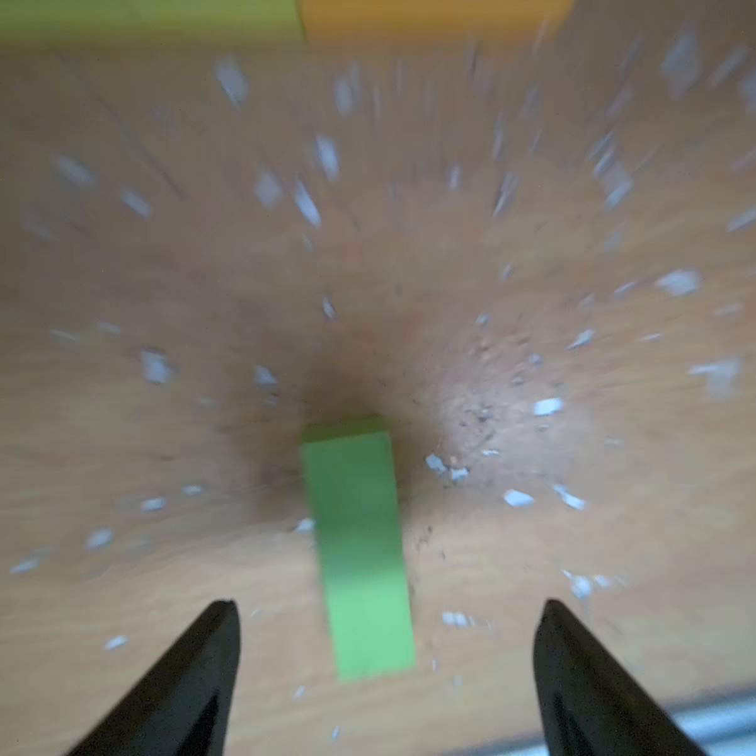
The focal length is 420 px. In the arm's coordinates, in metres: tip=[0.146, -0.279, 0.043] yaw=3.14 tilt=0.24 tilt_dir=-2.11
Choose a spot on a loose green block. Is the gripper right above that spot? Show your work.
Loose green block: at (359, 549)
Where the gripper would land: (366, 552)
Gap right in the image ≈ -0.002 m
Gap up in the image ≈ 0.001 m
Image right, in the arm's axes = (cos(yaw), sin(yaw)) = (cos(3.14), sin(3.14)) = (-1.000, 0.002)
Image up, in the arm's axes = (-sin(yaw), cos(yaw)) = (-0.002, -1.000)
Move = gap right × image right + gap up × image up = -0.002 × (-1.000, 0.002) + 0.001 × (-0.002, -1.000) = (0.002, -0.001) m
Goal = tip + move = (0.146, -0.279) + (0.002, -0.001) = (0.148, -0.280) m
Distance to move = √(0.002² + (-0.001)²) = 0.002 m
Lined up (within 0.02 m)? 0.002 < 0.02, so yes
